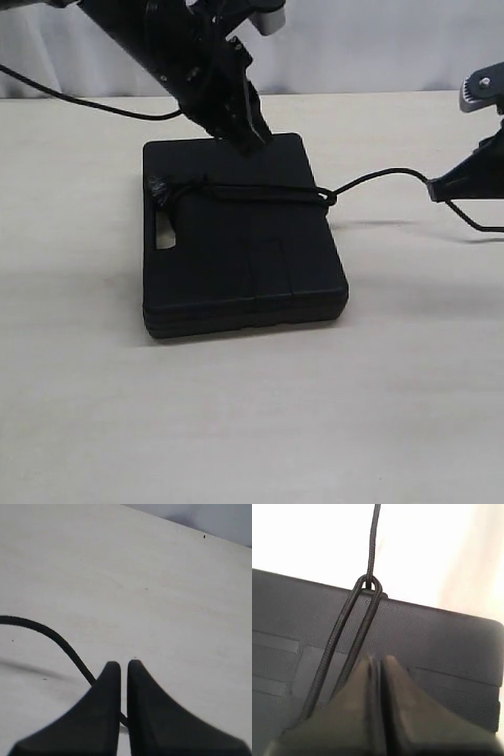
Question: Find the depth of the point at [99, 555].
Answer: About 36.9cm.

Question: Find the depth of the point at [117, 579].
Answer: About 35.8cm.

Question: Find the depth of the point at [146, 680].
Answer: About 9.6cm.

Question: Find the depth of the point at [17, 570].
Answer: About 31.4cm.

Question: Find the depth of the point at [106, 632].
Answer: About 31.1cm.

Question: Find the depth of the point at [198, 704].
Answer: About 30.3cm.

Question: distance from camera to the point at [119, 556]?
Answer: About 38.2cm.

